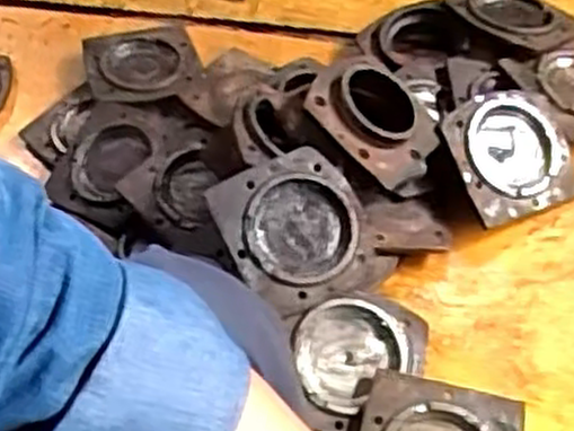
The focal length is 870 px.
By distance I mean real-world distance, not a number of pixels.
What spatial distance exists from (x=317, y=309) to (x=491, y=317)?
0.227m

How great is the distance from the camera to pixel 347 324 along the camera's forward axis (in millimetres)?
957

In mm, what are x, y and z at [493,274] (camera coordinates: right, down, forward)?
(254, 73, 1094)

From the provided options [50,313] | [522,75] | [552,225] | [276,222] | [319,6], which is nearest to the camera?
[50,313]

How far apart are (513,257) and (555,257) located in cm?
5.1

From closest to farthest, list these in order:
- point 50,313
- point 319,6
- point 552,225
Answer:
1. point 50,313
2. point 552,225
3. point 319,6

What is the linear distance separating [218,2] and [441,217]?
2.273 ft

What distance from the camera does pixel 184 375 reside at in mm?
345

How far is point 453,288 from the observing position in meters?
1.079

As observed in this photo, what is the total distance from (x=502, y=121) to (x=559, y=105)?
0.147 meters

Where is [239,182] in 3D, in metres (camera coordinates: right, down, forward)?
(-0.055, -0.038, 1.008)

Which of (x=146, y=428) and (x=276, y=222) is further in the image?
(x=276, y=222)

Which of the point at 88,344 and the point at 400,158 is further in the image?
the point at 400,158

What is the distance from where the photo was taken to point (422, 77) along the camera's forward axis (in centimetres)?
130.5

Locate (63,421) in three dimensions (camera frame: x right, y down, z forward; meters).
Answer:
(-0.082, 0.076, 0.317)

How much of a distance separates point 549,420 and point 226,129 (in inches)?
22.77

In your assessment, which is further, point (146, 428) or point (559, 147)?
point (559, 147)

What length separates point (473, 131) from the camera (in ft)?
3.846

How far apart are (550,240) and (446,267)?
0.143 metres

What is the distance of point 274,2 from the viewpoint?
162.5cm

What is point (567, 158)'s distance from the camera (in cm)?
118.5

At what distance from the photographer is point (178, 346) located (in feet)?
1.141

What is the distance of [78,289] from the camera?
330 mm
